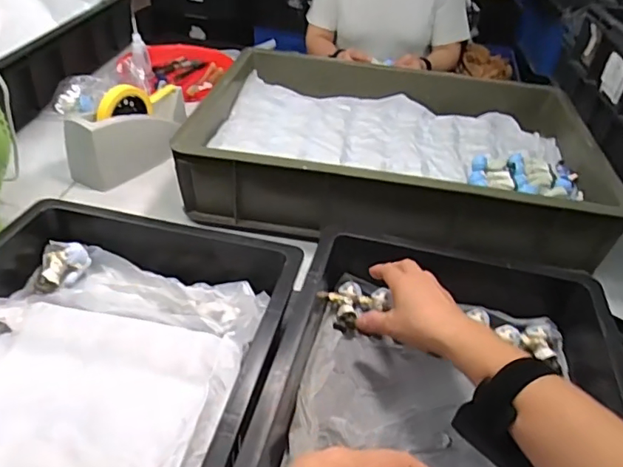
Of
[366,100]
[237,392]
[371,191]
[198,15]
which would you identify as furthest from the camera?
[198,15]

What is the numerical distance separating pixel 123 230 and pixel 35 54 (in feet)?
1.361

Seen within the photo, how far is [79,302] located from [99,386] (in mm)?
114

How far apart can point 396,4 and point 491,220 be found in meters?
0.700

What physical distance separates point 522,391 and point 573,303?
21.1cm

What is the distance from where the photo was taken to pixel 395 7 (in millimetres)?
1151

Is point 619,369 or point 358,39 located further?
point 358,39

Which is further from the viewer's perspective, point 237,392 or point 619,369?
point 619,369

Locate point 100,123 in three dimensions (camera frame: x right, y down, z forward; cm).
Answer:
(-28.7, -15.1, 70.2)

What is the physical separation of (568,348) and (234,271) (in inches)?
14.93

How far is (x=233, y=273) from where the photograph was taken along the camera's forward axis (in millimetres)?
590

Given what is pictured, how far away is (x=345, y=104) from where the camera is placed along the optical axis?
0.889 meters

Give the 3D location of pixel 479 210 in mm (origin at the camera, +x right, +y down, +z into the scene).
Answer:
(217, -29, 653)

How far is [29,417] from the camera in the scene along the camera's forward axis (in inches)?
16.47

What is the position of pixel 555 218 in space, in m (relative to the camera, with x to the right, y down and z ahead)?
(0.307, -0.019, 0.632)

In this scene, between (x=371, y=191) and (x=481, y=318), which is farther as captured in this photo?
(x=371, y=191)

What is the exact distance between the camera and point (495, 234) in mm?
673

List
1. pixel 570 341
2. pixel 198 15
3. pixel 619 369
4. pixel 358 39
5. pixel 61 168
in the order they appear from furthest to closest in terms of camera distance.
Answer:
pixel 198 15, pixel 358 39, pixel 61 168, pixel 570 341, pixel 619 369

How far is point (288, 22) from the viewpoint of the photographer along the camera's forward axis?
1933mm

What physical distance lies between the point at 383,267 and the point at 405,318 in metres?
0.082

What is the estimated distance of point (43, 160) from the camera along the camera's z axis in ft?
2.567

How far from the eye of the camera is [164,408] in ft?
1.429

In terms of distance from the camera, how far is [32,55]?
816 mm
